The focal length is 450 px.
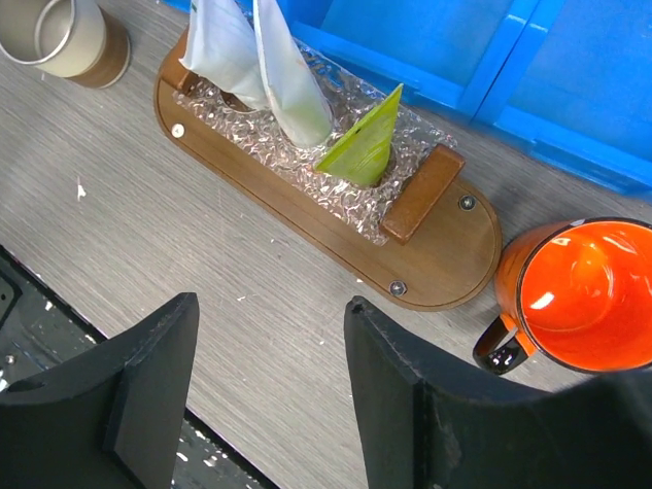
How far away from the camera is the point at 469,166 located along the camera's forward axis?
1.159 ft

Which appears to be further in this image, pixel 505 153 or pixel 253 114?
pixel 505 153

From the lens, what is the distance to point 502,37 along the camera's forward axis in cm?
25.1

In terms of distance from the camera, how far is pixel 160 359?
0.099m

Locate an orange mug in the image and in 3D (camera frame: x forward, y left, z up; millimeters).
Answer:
(602, 297), at (334, -193, -37)

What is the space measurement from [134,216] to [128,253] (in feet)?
0.116

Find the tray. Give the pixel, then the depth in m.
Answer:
(309, 241), 0.346 m

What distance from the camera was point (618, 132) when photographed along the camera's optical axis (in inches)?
13.26

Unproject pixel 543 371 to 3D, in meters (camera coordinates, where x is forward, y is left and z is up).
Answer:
(0.349, -0.161, -0.095)

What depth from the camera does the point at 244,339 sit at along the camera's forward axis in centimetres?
38.5

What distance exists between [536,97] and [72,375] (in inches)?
14.12

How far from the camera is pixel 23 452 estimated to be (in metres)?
0.049

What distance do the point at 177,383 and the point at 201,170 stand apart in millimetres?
298

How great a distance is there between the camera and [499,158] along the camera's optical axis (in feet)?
1.148

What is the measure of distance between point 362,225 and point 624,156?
0.163 m

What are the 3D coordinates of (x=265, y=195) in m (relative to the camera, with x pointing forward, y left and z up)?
(0.350, 0.049, 0.039)

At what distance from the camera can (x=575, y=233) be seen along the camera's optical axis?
331mm

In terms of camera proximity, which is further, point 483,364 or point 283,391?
point 283,391

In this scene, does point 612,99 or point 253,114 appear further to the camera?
point 612,99
